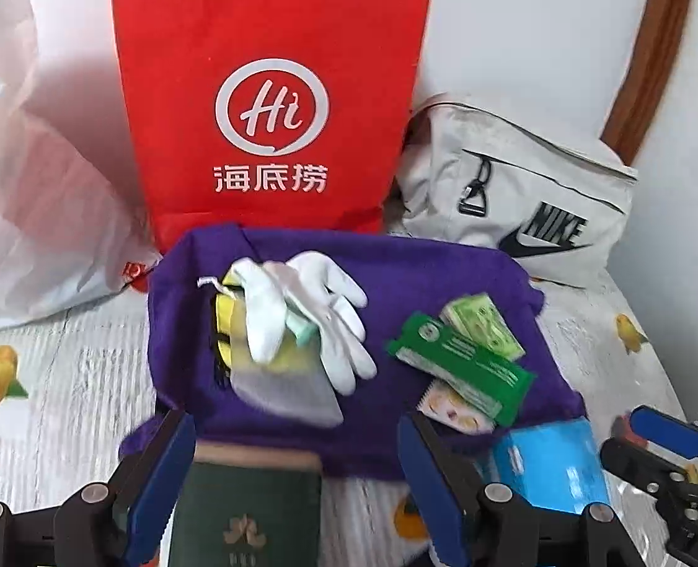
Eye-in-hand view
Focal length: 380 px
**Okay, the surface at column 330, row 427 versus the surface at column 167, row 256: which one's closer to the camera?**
surface at column 330, row 427

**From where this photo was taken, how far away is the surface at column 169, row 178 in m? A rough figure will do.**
0.29

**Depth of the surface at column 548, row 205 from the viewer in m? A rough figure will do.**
0.38

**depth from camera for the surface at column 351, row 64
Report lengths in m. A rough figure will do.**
0.25

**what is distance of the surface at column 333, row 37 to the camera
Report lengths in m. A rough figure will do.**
0.23

